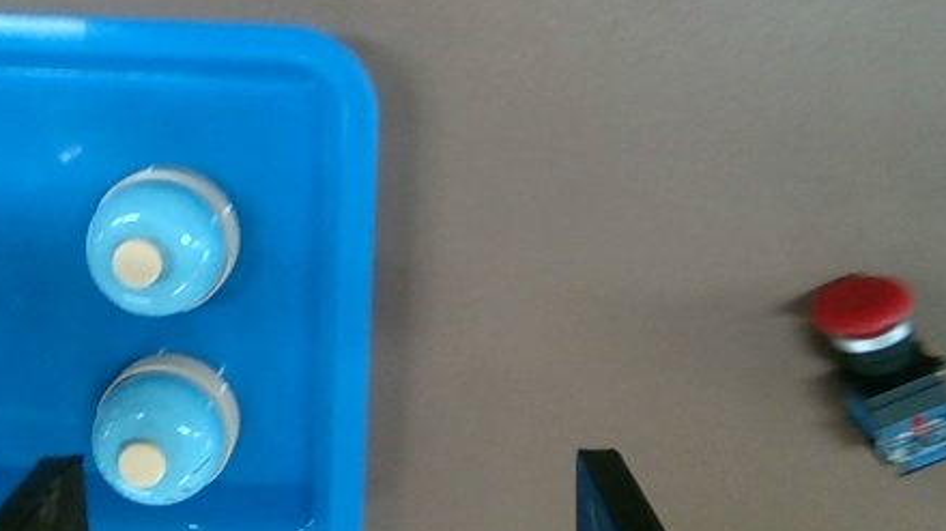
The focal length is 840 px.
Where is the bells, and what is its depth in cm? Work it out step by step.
Location: (162, 246)
Edges: (87, 244), (237, 244)
Span in pixels = 237 - 87 = 150 px
Physical span ≈ 6.2 cm
Distance from the camera = focal length × physical span / span in pixels = 840 × 6.2 / 150 = 34.7 cm
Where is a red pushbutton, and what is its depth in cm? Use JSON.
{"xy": [880, 342], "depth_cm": 33.4}
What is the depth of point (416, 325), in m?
0.376
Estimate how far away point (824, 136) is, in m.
0.353
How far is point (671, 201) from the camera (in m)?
0.361
